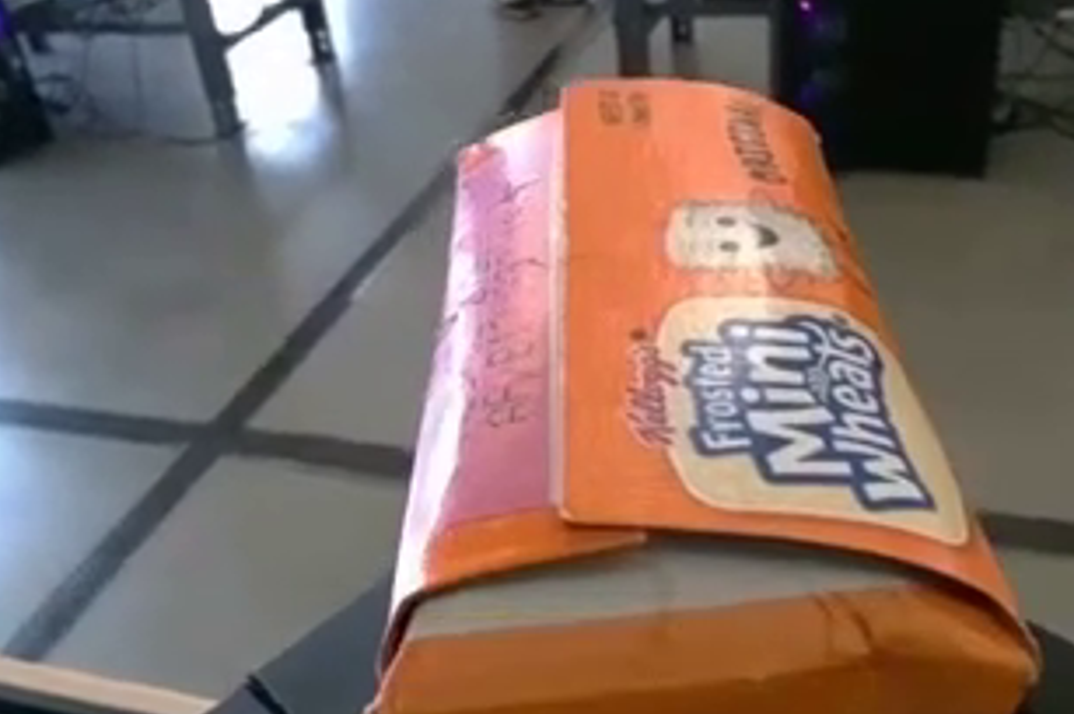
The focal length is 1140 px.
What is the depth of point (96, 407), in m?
2.077
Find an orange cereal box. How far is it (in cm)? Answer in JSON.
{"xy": [715, 652], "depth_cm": 6.4}
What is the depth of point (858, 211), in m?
2.419
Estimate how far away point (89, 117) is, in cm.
320.4
